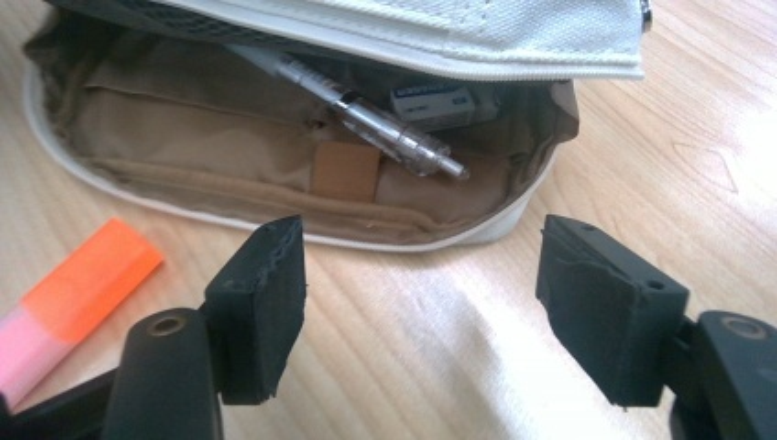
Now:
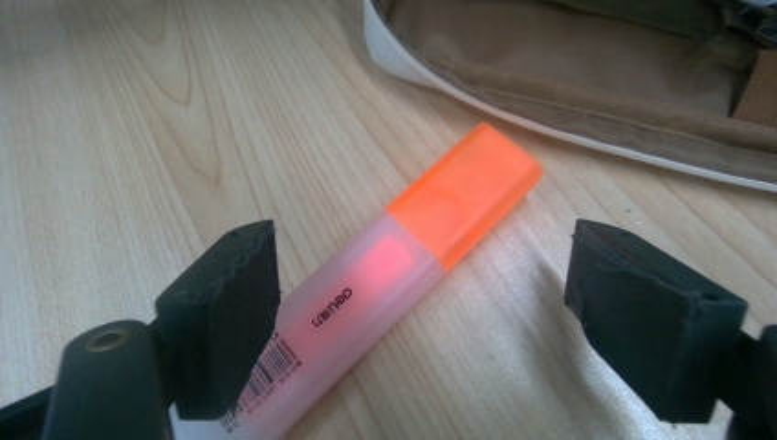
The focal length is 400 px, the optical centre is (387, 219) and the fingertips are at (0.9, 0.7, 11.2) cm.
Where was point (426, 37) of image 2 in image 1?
[100, 140]
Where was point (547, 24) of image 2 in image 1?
[195, 121]
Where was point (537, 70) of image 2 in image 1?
[181, 160]
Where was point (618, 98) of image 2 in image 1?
[232, 180]
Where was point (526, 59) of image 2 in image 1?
[175, 151]
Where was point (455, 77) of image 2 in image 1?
[109, 174]
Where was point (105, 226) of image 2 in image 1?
out of view
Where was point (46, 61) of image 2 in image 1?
out of view
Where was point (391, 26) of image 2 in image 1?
[66, 137]
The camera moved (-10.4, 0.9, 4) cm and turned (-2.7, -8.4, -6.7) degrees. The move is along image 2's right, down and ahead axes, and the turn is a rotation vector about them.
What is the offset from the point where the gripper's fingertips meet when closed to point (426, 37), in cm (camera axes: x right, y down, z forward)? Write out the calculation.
Same point in image 1: (100, 140)
Lens distortion: small
Without the rotation = (100, 140) rotated by (2.7, 8.4, 6.7) degrees = (189, 100)
Disparity in x = 189 - 426 = -237 px
Pixels from centre = 189 - 387 = -198 px
Depth = (focal length * move right - pixels from centre * move ahead) / disparity = (400 * (-10.4) - (-198) * 4) / (-237) = (-4160 - (-792)) / (-237) = -3368 / (-237) = 14.2 cm
Right of the camera = (x - centre x) * depth / focal length = (426 - 387) * 14.2 / 400 = 1.4 cm
Down from the camera = (y - centre y) * depth / focal length = (37 - 219) * 14.2 / 400 = -6.5 cm
Offset = (right, down, depth) - fingertips = (1.4, -6.5, 14.2) - (0.9, 0.7, 11.2) = (0.5, -7.2, 3.0) cm
Would the fingertips close on that exact spot? no
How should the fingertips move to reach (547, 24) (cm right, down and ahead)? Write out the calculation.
Same point in image 1: (195, 121)
Lens distortion: small
Without the rotation = (195, 121) rotated by (2.7, 8.4, 6.7) degrees = (274, 89)
Disparity in x = 274 - 547 = -273 px
Pixels from centre = 274 - 387 = -113 px
Depth = (focal length * move right - pixels from centre * move ahead) / disparity = (400 * (-10.4) - (-113) * 4) / (-273) = (-4160 - (-452)) / (-273) = -3708 / (-273) = 13.6 cm
Right of the camera = (x - centre x) * depth / focal length = (547 - 387) * 13.6 / 400 = 5.4 cm
Down from the camera = (y - centre y) * depth / focal length = (24 - 219) * 13.6 / 400 = -6.6 cm
Offset = (right, down, depth) - fingertips = (5.4, -6.6, 13.6) - (0.9, 0.7, 11.2) = (4.5, -7.3, 2.4) cm
Would the fingertips close on that exact spot? no
